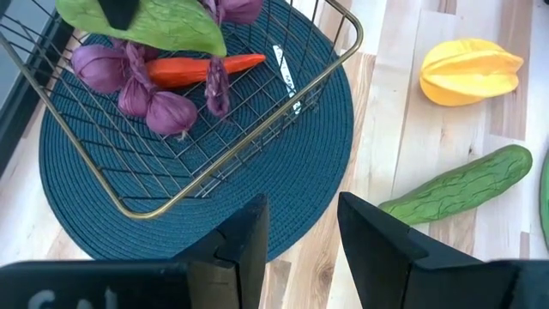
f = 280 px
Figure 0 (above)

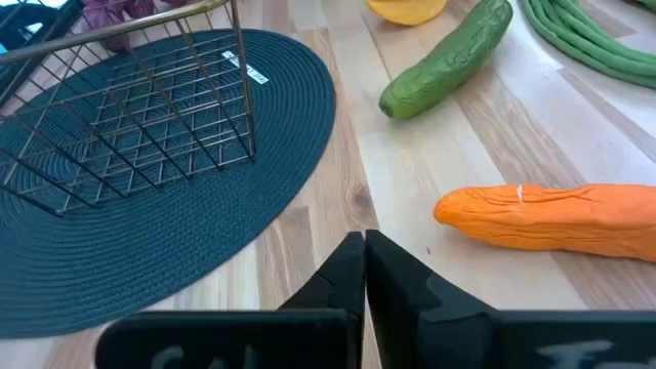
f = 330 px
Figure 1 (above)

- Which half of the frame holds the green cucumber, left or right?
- right
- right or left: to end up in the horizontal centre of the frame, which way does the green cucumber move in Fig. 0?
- left
